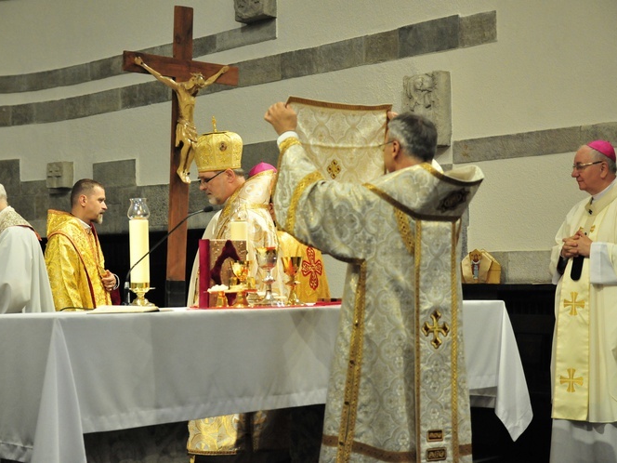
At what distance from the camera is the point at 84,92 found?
1022cm

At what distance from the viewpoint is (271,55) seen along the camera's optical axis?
848cm

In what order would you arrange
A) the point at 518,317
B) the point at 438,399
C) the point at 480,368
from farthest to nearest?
the point at 518,317
the point at 480,368
the point at 438,399

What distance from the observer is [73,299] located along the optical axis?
5.66m

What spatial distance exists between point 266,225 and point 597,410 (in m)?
2.52

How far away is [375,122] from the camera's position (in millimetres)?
3910

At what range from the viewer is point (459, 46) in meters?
7.13

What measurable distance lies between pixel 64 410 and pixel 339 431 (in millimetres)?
935

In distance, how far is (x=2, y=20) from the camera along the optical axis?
10851 millimetres

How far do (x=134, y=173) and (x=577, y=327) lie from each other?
5.56 m

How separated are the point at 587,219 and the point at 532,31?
170 cm

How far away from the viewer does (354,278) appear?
3.22 meters

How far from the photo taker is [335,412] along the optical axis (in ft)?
10.3

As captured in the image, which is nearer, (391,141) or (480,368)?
(391,141)

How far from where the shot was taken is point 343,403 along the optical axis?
10.3 feet

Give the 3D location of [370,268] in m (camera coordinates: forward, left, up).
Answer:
(3.19, -0.22, -0.13)

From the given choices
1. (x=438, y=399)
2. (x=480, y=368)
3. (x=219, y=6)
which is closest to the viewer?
(x=438, y=399)

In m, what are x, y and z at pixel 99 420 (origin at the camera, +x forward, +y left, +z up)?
(2.94, 0.69, -0.62)

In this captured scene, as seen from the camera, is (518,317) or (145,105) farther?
(145,105)

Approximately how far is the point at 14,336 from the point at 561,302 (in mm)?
3784

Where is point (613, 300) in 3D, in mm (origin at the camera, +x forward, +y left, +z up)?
(5504, -1880, -426)

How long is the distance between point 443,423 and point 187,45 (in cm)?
235

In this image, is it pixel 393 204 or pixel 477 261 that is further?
pixel 477 261
